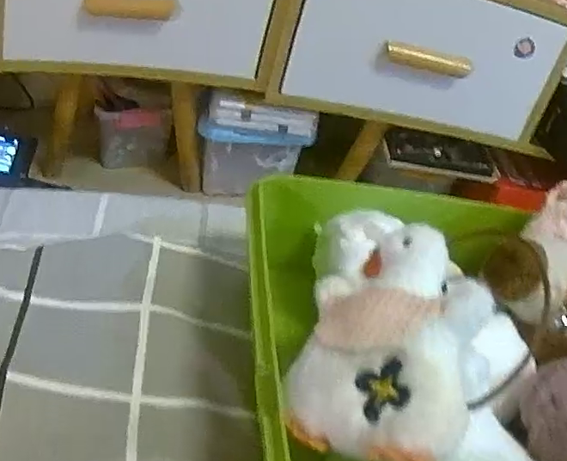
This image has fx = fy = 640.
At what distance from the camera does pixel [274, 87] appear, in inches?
34.4 in

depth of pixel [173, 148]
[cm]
102.3 cm

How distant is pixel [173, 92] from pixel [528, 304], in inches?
28.2 in

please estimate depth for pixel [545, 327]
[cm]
29.4 cm

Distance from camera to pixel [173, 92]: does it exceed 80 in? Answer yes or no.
no

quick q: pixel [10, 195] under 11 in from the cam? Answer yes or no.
no

